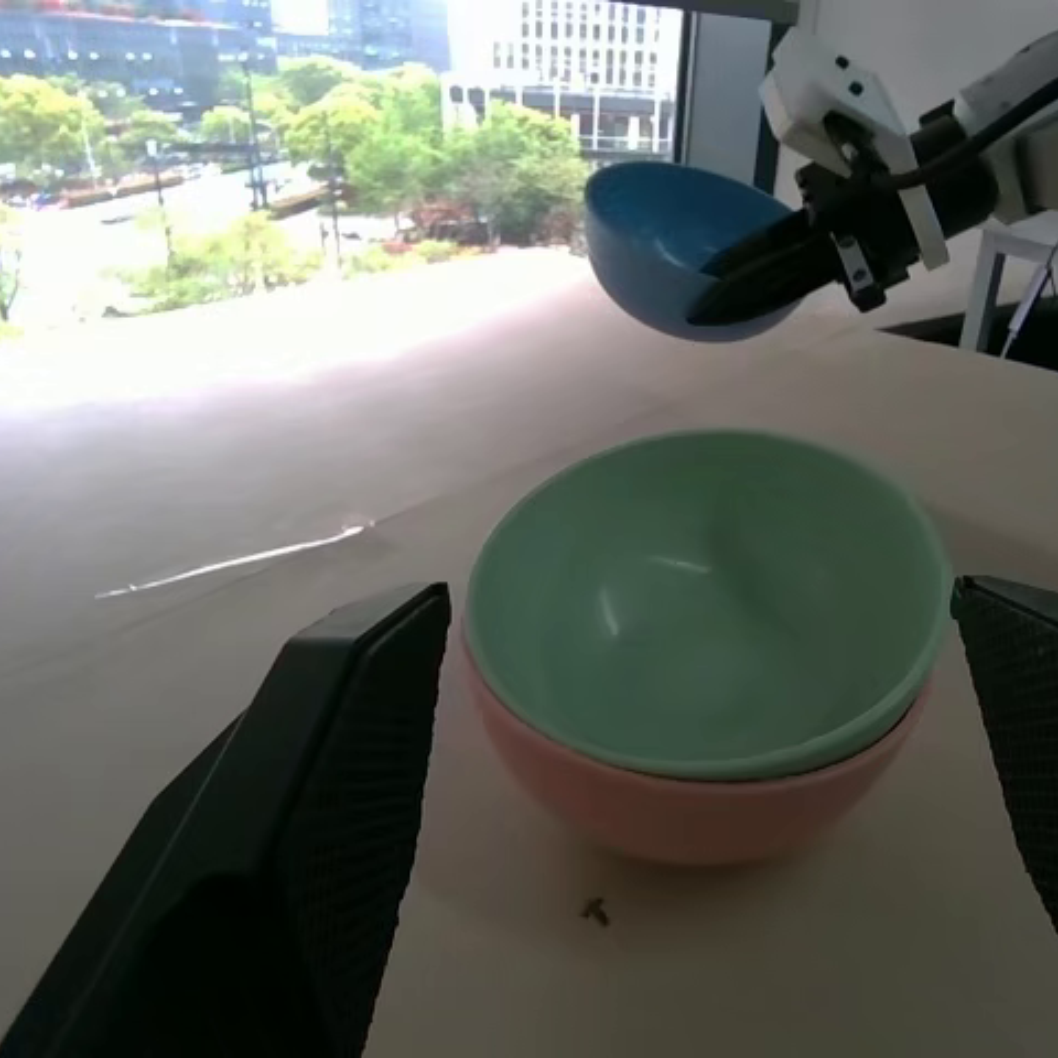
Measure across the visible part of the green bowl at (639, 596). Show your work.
True size: about 12.2 cm
Edges: (472, 579), (944, 629)
Size in pixels = sqrt((944 - 472)^2 + (629 - 579)^2) = 475 px
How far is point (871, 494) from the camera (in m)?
0.258
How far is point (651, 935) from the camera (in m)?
0.210
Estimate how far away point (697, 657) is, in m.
0.273
